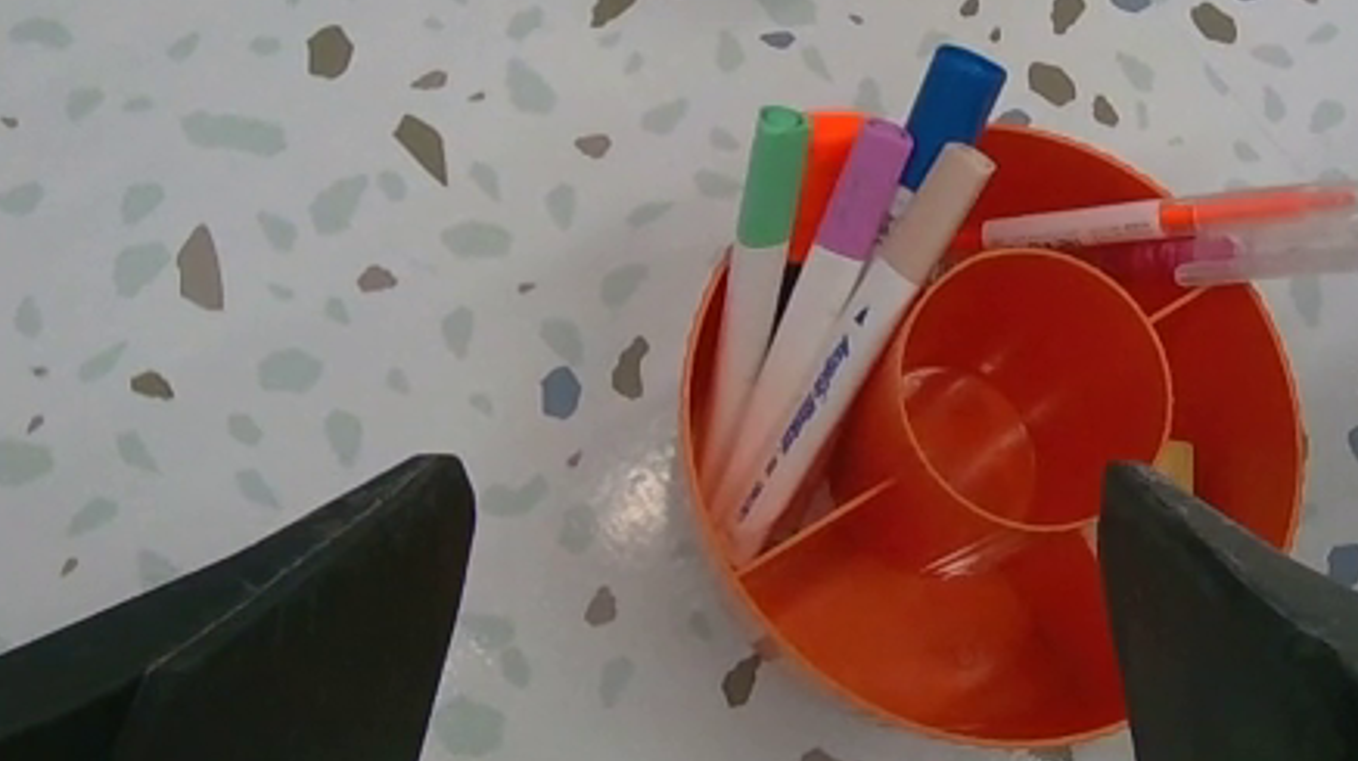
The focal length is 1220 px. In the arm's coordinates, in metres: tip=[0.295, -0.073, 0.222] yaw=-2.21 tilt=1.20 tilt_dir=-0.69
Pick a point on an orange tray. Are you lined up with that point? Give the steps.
Orange tray: at (995, 653)
Where the gripper would land if lowered vertically: (730, 588)
Error right in the image ≈ 0.077 m
Error up in the image ≈ -0.009 m
Image right, in the arm's axes = (cos(yaw), sin(yaw)) = (cos(-2.21), sin(-2.21)) = (-0.597, -0.803)
Image up, in the arm's axes = (-sin(yaw), cos(yaw)) = (0.803, -0.597)
Move = error right * image right + error up * image up = 0.077 * (-0.597, -0.803) + (-0.009) * (0.803, -0.597) = (-0.053, -0.056) m
New position = tip + move = (0.295, -0.073) + (-0.053, -0.056) = (0.242, -0.129) m
Length of the move = sqrt((-0.053)^2 + (-0.056)^2) = 0.077 m
Lined up (within 0.02 m)? 0.077 >= 0.02, so no
